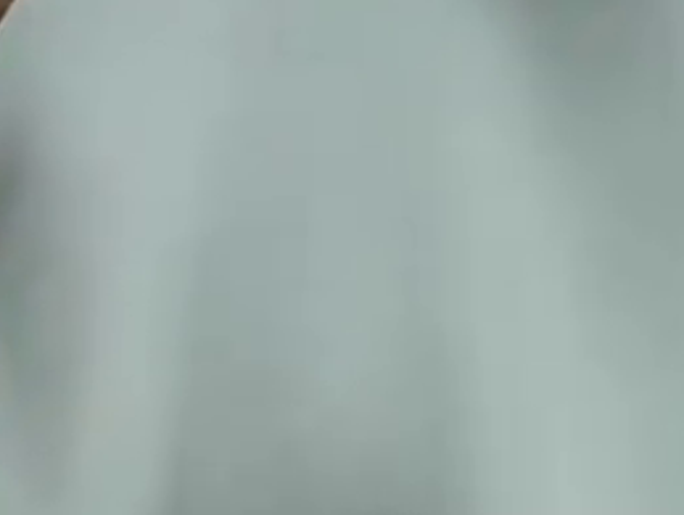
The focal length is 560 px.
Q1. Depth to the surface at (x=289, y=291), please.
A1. 6.6 in from the camera.

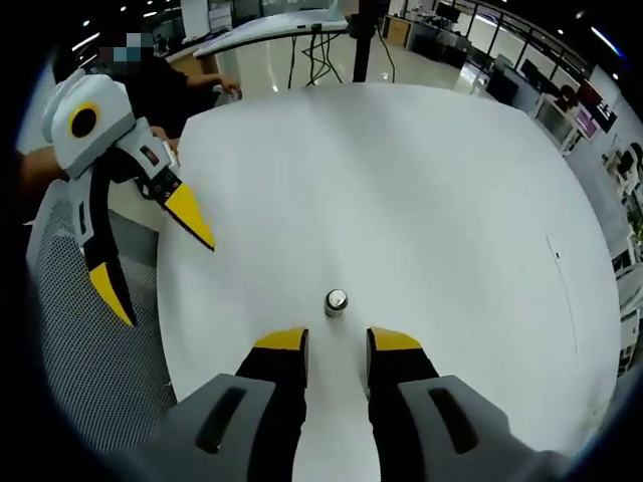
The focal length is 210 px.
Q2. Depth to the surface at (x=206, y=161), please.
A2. 10.2 in from the camera.

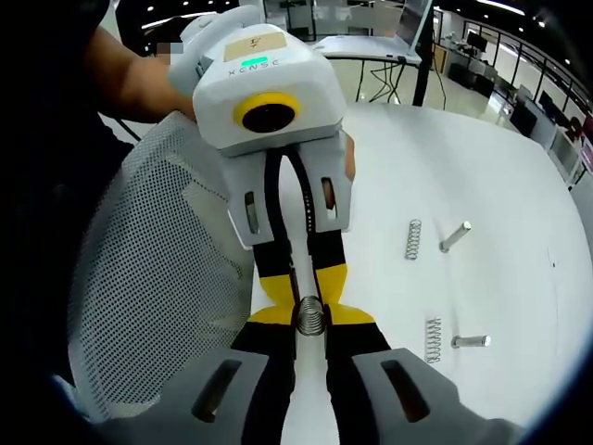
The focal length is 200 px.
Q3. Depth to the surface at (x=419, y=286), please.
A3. 7.4 in from the camera.

